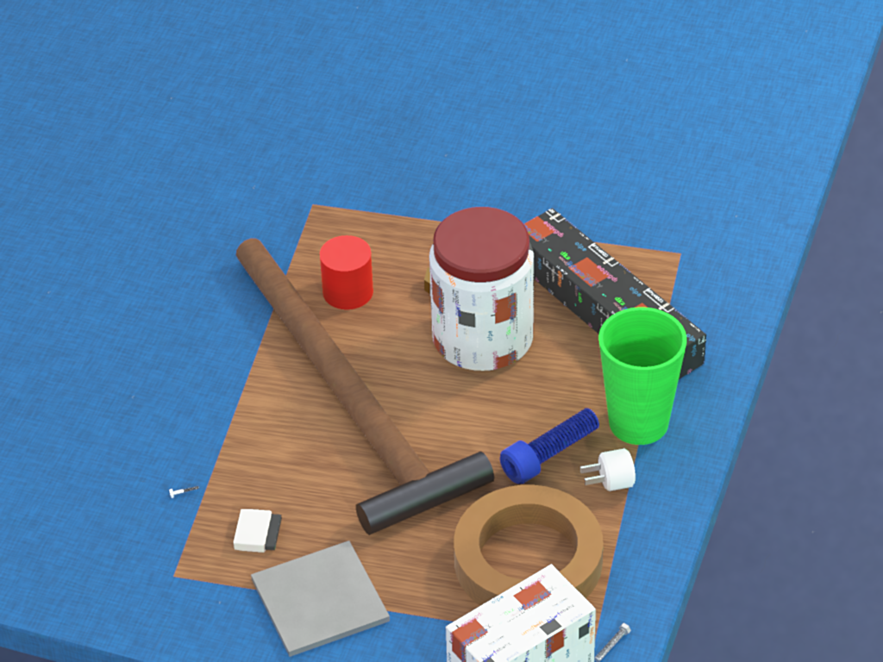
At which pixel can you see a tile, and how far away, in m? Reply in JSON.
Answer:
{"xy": [320, 598], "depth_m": 1.957}

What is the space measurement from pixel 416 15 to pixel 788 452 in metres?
0.811

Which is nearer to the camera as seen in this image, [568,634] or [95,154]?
[568,634]

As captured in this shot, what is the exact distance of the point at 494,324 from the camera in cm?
208.5

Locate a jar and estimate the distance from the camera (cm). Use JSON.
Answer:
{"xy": [481, 289], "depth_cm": 205.6}

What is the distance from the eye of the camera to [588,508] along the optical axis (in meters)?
1.990

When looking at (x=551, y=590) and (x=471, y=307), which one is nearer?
(x=551, y=590)

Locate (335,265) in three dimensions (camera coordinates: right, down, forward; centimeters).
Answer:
(-8.9, -5.5, 215.6)

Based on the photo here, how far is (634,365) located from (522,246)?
0.131 meters

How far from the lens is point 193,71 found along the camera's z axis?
7.908 feet

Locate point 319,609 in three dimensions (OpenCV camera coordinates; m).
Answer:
(-0.093, 0.212, 1.949)

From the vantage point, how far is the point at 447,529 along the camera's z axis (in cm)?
201.0

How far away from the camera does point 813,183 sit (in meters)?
2.282

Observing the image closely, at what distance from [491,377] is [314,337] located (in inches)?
5.94

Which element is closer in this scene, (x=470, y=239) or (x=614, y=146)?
(x=470, y=239)

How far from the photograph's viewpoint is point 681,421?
2.085 m

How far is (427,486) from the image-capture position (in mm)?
2008

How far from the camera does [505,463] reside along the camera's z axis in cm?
203.9

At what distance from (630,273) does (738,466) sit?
86.6 centimetres
